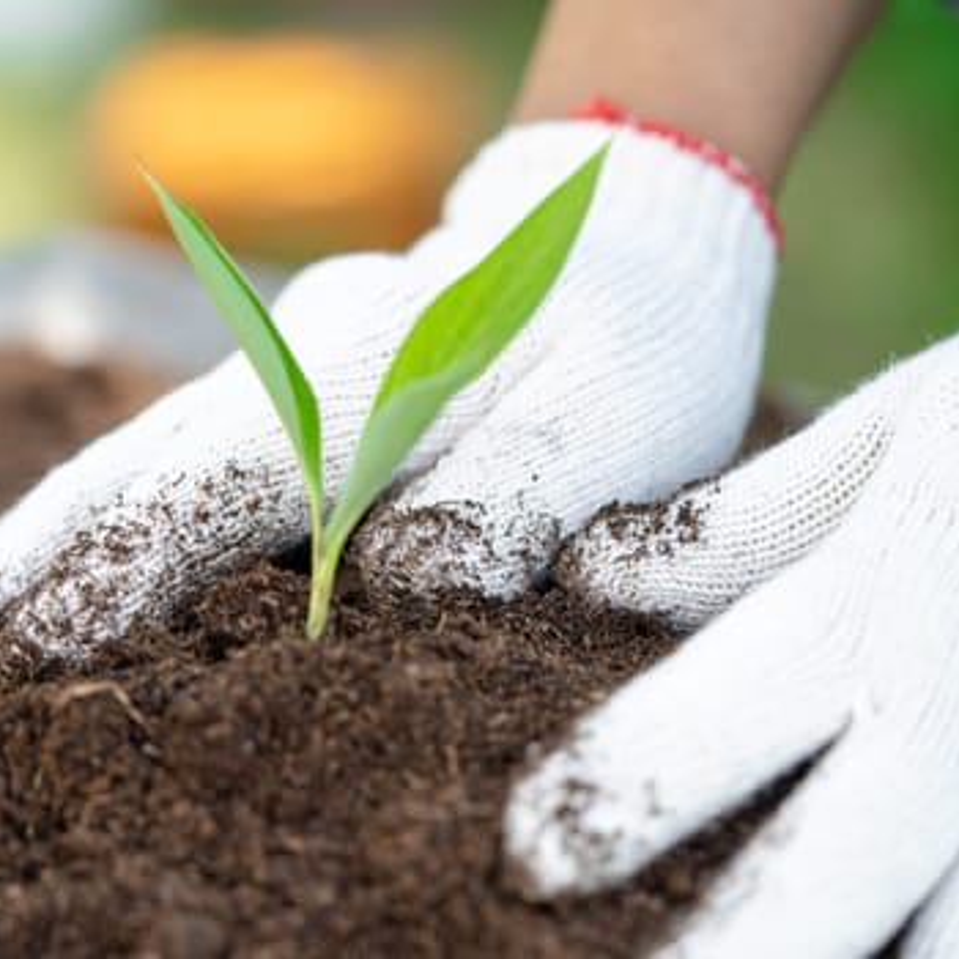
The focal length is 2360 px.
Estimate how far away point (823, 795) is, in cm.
37.3
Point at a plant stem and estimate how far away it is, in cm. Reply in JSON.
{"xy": [316, 565], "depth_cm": 40.1}
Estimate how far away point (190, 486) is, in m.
0.438
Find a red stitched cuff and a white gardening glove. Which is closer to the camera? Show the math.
Red stitched cuff: at (689, 146), depth: about 50.3 cm
White gardening glove: at (478, 467), depth: about 43.7 cm
Depths: 43.7 < 50.3
Closer to the camera: white gardening glove
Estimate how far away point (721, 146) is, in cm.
51.5
